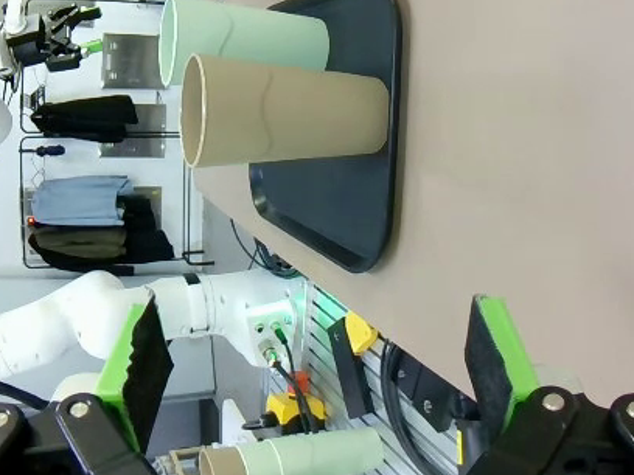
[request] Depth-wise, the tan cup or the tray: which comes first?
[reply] The tan cup.
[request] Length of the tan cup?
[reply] 16.8 centimetres.
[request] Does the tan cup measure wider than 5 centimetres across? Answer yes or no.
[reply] Yes.
